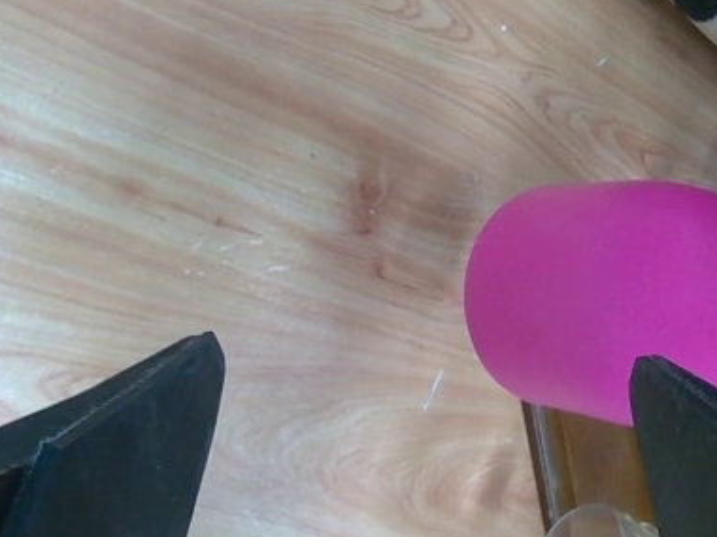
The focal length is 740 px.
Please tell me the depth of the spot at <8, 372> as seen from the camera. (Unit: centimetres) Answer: 29.0 centimetres
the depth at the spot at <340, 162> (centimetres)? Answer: 33.8 centimetres
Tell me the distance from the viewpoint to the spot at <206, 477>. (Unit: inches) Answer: 12.5 inches
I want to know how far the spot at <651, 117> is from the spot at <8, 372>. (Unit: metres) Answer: 0.346 metres
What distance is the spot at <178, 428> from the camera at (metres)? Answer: 0.128 metres
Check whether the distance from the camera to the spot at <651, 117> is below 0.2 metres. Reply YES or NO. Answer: NO
